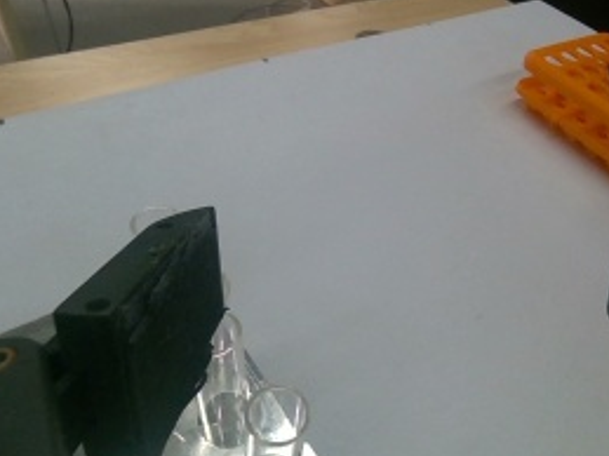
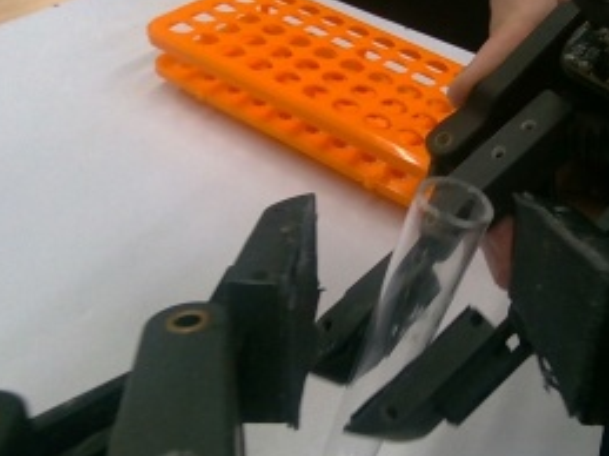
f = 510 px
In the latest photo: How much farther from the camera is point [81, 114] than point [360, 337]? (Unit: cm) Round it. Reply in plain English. Taking point [360, 337] as the reference, point [81, 114] is farther away by 23 cm.
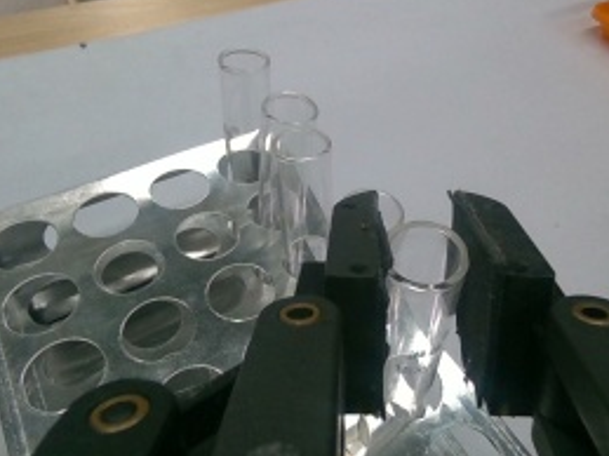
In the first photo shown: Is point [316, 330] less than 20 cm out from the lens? No
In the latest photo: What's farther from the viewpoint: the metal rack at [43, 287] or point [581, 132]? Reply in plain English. Between point [581, 132] and the metal rack at [43, 287], the one that lies farther from the camera is point [581, 132].
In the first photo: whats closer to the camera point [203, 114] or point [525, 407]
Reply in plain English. Between point [203, 114] and point [525, 407], the one closer to the camera is point [525, 407].
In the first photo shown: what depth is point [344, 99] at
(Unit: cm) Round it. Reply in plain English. The image puts point [344, 99] at a depth of 41 cm.
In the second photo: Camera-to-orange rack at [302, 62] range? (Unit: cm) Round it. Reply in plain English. The depth of the orange rack at [302, 62] is 34 cm.
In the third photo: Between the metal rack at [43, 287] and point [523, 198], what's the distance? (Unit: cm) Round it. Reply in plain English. From the metal rack at [43, 287] to point [523, 198] it is 23 cm.
